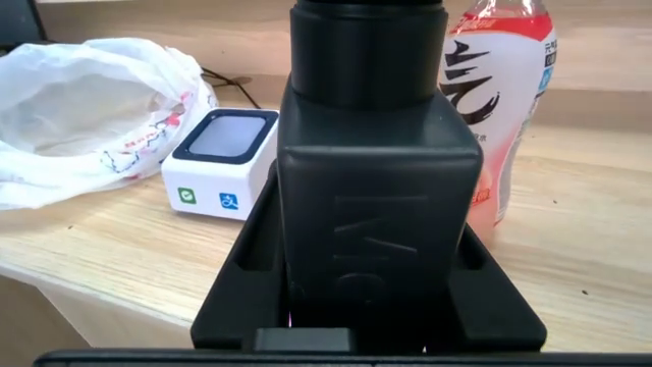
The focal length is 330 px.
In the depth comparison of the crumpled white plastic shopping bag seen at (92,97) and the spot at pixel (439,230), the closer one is the spot at pixel (439,230).
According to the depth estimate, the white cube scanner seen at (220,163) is 30.3 cm from the camera.
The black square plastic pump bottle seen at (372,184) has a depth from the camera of 5.8 cm.
